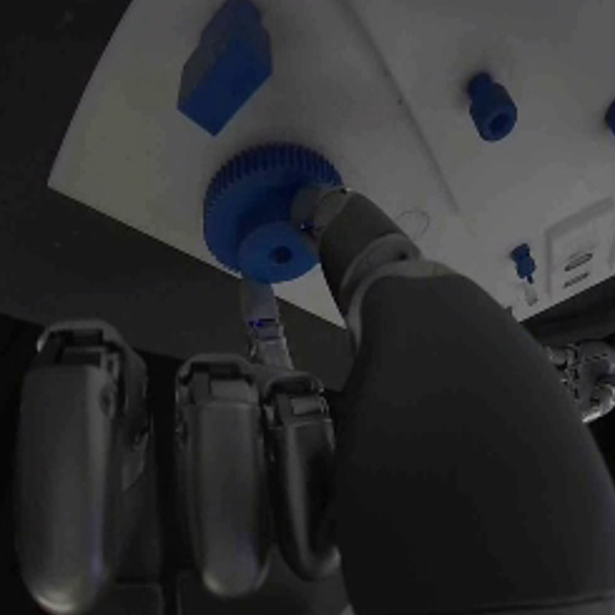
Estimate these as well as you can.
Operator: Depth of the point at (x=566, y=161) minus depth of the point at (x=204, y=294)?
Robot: -83 millimeters
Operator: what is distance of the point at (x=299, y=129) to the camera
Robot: 117 millimeters
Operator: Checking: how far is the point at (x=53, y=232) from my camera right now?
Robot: 137 millimeters
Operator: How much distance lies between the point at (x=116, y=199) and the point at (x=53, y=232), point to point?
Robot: 43 millimeters
